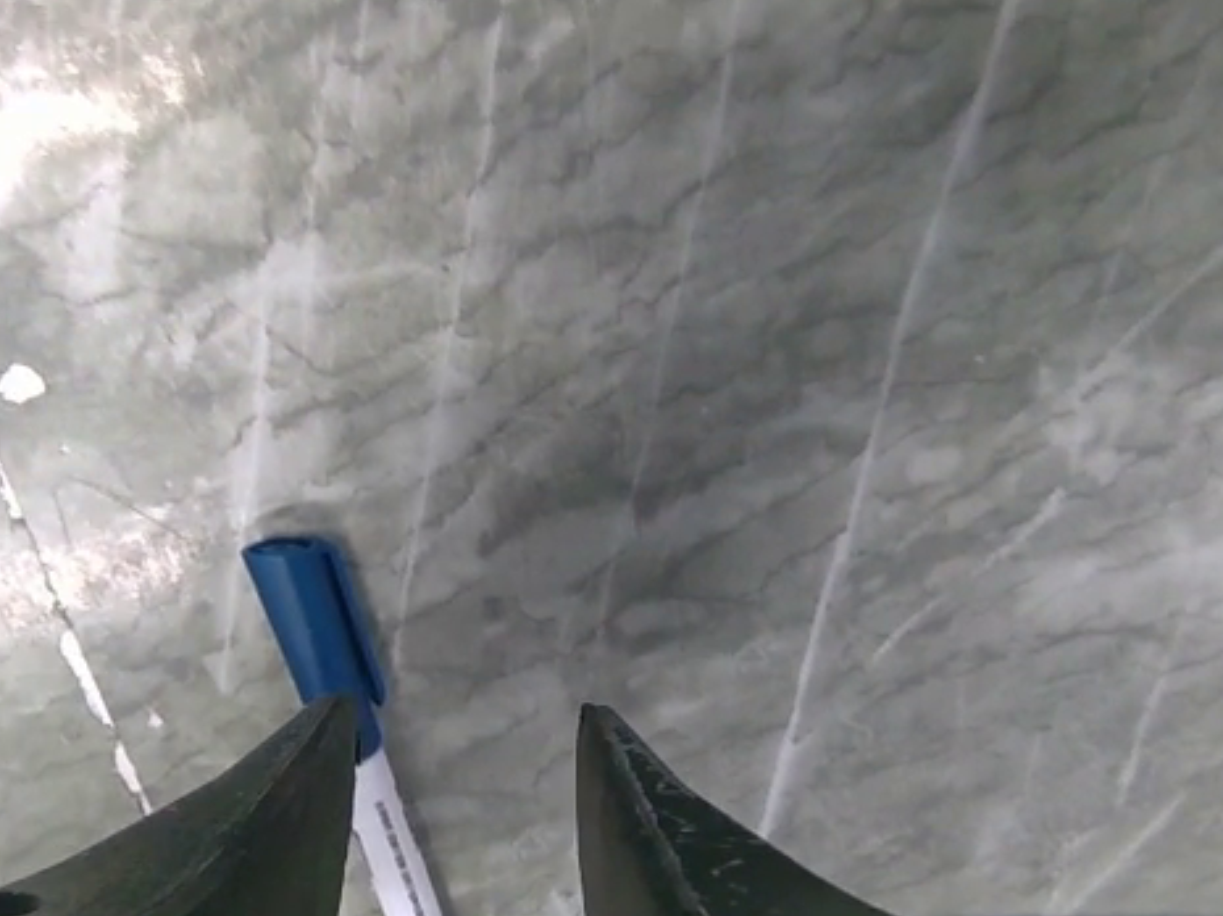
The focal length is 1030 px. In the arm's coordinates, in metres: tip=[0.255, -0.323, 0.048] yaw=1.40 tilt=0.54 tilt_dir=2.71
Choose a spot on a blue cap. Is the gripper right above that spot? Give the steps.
Blue cap: at (303, 577)
Where the gripper would land: (444, 627)
Gap right in the image ≈ -0.023 m
Gap up in the image ≈ 0.012 m
Image right, in the arm's axes = (cos(yaw), sin(yaw)) = (cos(1.40), sin(1.40)) = (0.170, 0.985)
Image up, in the arm's axes = (-sin(yaw), cos(yaw)) = (-0.985, 0.170)
Move = gap right × image right + gap up × image up = -0.023 × (0.170, 0.985) + 0.012 × (-0.985, 0.170) = (-0.016, -0.021) m
Target = tip + move = (0.255, -0.323) + (-0.016, -0.021) = (0.239, -0.344) m
Length of the move = √((-0.016)² + (-0.021)²) = 0.026 m
Lined up (within 0.02 m)? 0.026 ≥ 0.02, so no
